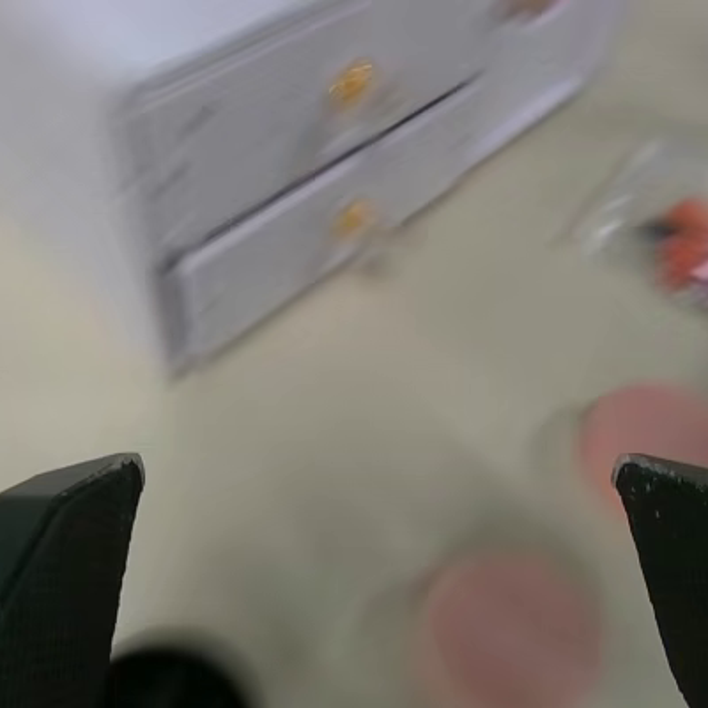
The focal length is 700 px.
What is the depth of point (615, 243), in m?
0.32
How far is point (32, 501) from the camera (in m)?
0.07
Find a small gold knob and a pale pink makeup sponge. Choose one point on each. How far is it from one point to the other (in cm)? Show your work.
Small gold knob: at (347, 89), depth ≈ 21.4 cm
Pale pink makeup sponge: at (489, 691), depth ≈ 20.1 cm
Offset across the image ≈ 18.5 cm
Depth offset = 21.4 - 20.1 = 1.3 cm
Total distance = √(offset across the image² + depth offset²) = √(18.5² + 1.3²) = 18.5 cm
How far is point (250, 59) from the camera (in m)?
0.18
